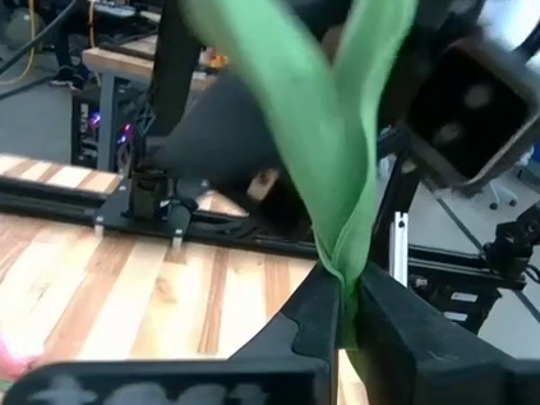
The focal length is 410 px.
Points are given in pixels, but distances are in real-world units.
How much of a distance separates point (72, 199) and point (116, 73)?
126.0 centimetres

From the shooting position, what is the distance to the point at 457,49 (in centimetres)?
15.5

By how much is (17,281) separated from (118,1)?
353.5cm

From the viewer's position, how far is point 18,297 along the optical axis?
1.532ft

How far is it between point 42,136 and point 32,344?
109.26 inches

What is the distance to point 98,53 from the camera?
5.698 ft

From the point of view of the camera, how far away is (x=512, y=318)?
2.13 metres

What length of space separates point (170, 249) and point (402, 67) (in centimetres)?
50.2

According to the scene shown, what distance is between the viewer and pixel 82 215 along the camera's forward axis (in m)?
0.61

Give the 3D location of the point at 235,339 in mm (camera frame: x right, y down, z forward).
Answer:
(-37, 153, 466)

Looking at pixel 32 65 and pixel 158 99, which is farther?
pixel 32 65

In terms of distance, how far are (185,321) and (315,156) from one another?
0.42m

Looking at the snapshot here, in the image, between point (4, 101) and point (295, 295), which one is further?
point (4, 101)

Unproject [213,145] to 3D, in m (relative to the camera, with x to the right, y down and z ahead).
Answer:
(-0.016, -0.016, 0.120)

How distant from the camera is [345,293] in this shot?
8.8 cm

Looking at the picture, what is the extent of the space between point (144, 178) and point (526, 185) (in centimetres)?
431.5

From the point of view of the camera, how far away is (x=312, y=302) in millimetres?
78

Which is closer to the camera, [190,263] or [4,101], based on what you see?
[190,263]

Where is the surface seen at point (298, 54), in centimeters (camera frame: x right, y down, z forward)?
(0.6, -3.2, 9.0)

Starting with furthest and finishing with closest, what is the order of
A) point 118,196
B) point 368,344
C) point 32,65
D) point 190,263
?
point 32,65, point 118,196, point 190,263, point 368,344

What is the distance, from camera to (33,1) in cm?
342.4

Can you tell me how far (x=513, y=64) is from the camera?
0.14 meters

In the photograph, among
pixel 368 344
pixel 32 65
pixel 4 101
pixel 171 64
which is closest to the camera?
pixel 368 344
